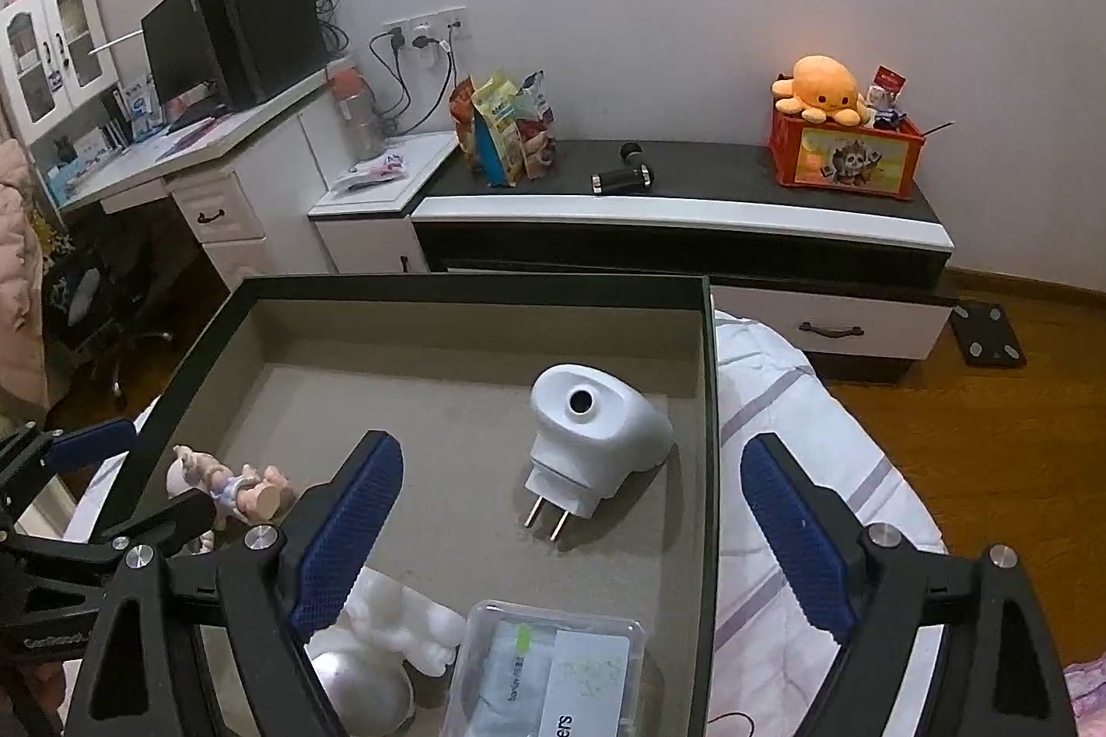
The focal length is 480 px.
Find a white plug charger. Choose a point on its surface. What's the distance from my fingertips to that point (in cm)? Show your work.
Where the fingertips would meet: at (572, 444), depth ~ 12.9 cm
White plug charger: at (601, 432), depth ~ 16.3 cm
Ahead = object depth - fingertip depth = 16.3 - 12.9 = 3.4 cm
Right of the fingertips ~ 1.0 cm
Down from the fingertips ~ 0.5 cm
Total distance = sqrt(ahead**2 + right**2 + down**2) = sqrt(3.4**2 + 1.0**2 + 0.5**2) = 3.6 cm
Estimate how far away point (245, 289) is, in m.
0.259
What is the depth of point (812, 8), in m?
0.821
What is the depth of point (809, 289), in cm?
88.3
